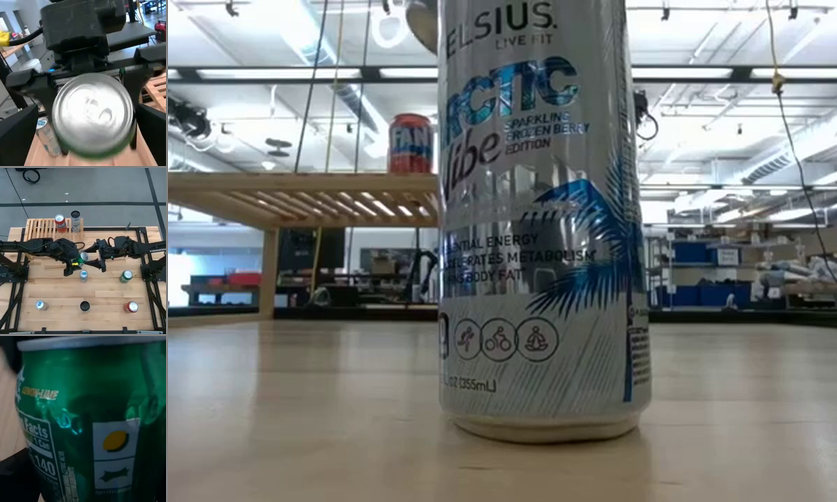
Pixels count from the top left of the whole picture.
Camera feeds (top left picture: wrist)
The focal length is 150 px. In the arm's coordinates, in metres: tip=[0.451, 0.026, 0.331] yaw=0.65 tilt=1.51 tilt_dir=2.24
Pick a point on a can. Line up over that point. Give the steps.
Can: at (94, 115)
Where the gripper would land: (88, 109)
Gap right in the image ≈ 0.004 m
Gap up in the image ≈ -0.012 m
Image right, in the arm's axes = (cos(yaw), sin(yaw)) = (cos(0.65), sin(0.65)) = (0.796, 0.605)
Image up, in the arm's axes = (-sin(yaw), cos(yaw)) = (-0.605, 0.796)
Move = gap right * image right + gap up * image up = 0.004 * (0.796, 0.605) + (-0.012) * (-0.605, 0.796) = (0.010, -0.007) m
Target = tip + move = (0.451, 0.026) + (0.010, -0.007) = (0.461, 0.019) m
Length of the move = sqrt(0.010^2 + (-0.007)^2) = 0.012 m
Lined up already (within 0.02 m)? 0.012 < 0.02, so yes
